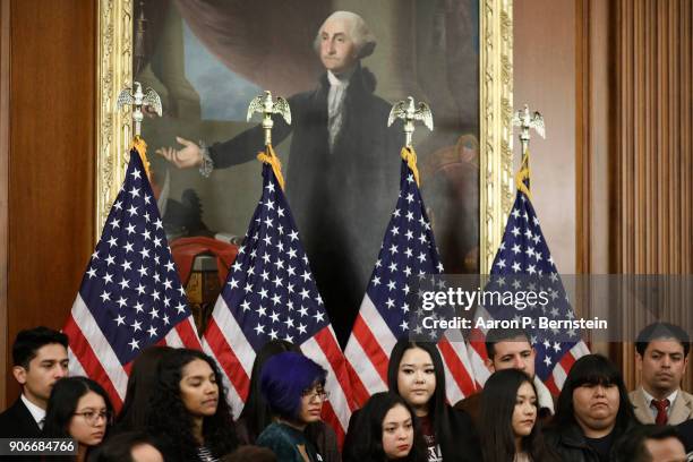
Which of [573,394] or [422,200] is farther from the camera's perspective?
[422,200]

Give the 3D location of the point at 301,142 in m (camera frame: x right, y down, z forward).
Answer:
(-0.31, -0.61, 16.00)

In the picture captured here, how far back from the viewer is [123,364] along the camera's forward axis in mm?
14047

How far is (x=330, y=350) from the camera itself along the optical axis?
14.9 meters

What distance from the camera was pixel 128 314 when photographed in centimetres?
1417

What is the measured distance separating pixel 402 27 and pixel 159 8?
6.10ft

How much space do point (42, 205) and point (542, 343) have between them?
3498 millimetres

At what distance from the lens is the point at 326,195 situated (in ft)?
52.6

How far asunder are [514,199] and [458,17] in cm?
139

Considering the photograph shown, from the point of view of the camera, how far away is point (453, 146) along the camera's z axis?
16.4 m

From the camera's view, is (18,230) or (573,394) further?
(18,230)

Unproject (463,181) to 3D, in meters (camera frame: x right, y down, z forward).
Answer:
(0.83, -0.35, 16.42)

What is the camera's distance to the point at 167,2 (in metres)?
15.6

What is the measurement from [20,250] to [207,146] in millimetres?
1559

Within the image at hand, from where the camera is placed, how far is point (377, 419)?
1091 cm

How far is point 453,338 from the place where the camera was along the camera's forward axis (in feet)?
50.0

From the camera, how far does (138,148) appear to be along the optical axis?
1456cm

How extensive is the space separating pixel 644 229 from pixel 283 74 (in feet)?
9.69

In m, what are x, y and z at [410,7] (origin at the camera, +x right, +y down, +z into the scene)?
(0.45, -1.59, 16.45)

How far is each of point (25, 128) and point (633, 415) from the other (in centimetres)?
493

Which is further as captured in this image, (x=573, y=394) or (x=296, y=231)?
(x=296, y=231)
